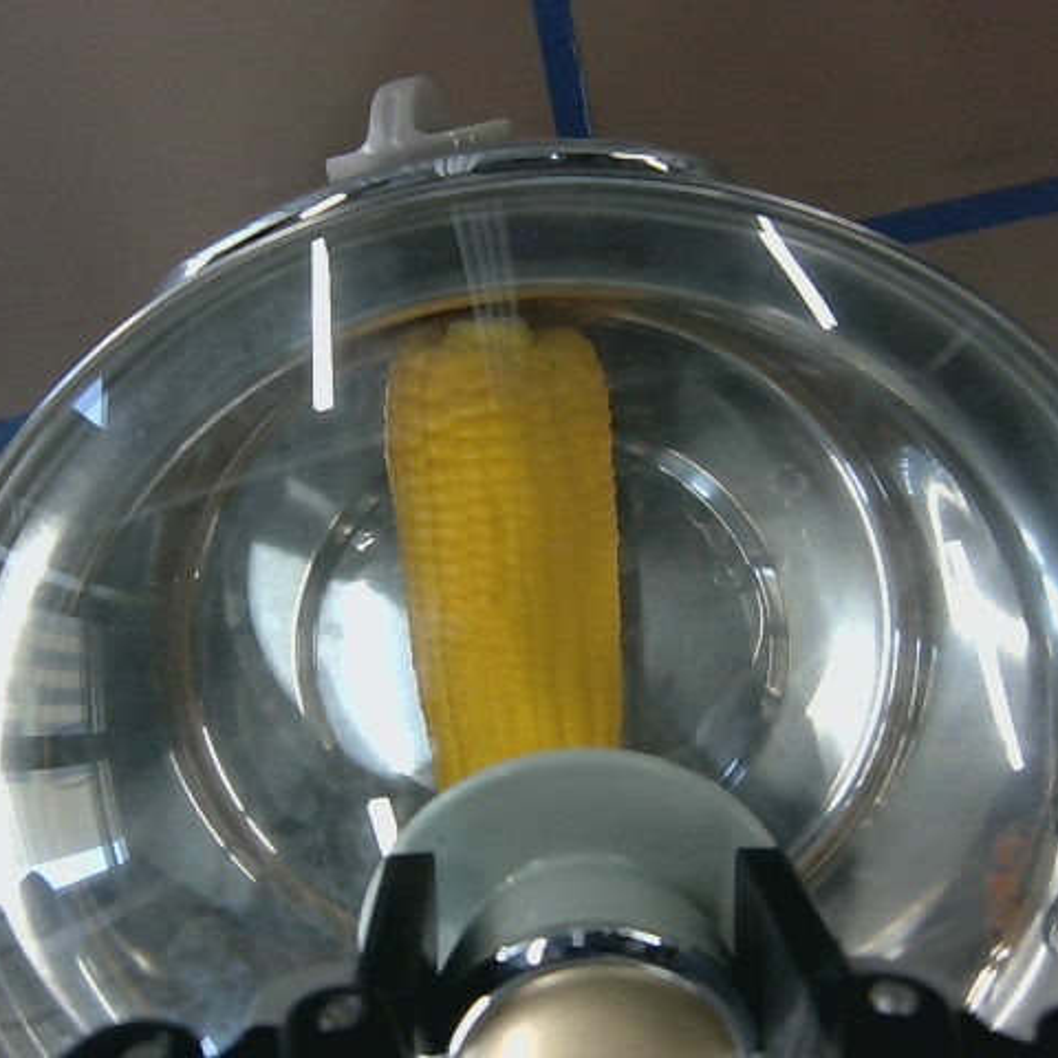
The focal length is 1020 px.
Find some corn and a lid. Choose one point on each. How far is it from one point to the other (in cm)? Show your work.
Corn: at (494, 408), depth ≈ 20.8 cm
Lid: at (907, 589), depth ≈ 25.7 cm
Offset across the image ≈ 11.0 cm
Depth offset = 25.7 − 20.8 = 4.9 cm
Total distance = √(offset across the image² + depth offset²) = √(11.0² + 4.9²) = 12.0 cm
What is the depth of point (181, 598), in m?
0.24
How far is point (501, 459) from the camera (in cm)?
21.0
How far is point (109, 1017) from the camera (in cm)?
21.1
